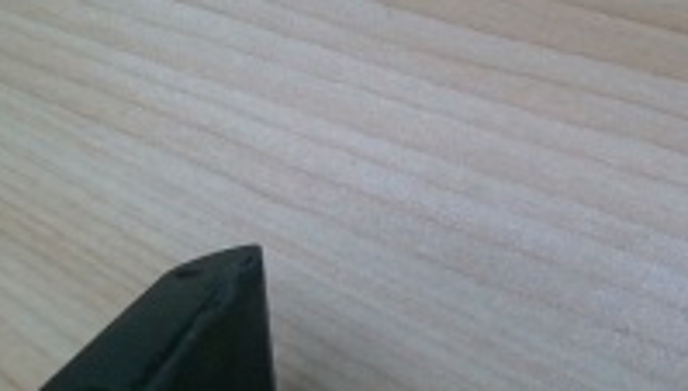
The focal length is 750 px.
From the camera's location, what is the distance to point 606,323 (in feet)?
0.339

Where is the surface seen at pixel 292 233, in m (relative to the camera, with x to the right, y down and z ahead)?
(-0.007, 0.006, 0.120)

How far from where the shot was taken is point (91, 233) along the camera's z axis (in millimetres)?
126

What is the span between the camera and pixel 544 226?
0.370ft

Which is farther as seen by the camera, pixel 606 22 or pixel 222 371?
pixel 606 22

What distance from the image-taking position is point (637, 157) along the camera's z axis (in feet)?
0.383

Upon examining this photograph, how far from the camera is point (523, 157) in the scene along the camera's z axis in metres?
0.120

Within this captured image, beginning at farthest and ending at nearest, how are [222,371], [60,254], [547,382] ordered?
1. [60,254]
2. [547,382]
3. [222,371]

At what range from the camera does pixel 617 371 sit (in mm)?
99

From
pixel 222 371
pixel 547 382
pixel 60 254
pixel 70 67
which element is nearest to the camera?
pixel 222 371

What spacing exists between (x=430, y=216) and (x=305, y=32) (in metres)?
0.045

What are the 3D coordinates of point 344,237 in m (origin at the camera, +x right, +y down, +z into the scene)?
(0.000, 0.006, 0.118)

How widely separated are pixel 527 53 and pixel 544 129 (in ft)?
0.055

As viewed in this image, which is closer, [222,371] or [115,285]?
[222,371]

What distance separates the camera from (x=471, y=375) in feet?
0.337

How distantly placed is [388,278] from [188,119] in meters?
0.047

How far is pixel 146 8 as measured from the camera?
0.494 feet

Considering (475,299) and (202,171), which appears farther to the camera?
(202,171)

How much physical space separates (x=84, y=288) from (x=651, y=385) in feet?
0.278

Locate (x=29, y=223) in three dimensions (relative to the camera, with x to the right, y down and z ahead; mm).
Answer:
(-48, 5, 129)

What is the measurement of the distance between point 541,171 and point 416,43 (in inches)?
1.37

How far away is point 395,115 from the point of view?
0.128 metres

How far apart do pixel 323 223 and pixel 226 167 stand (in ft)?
0.065
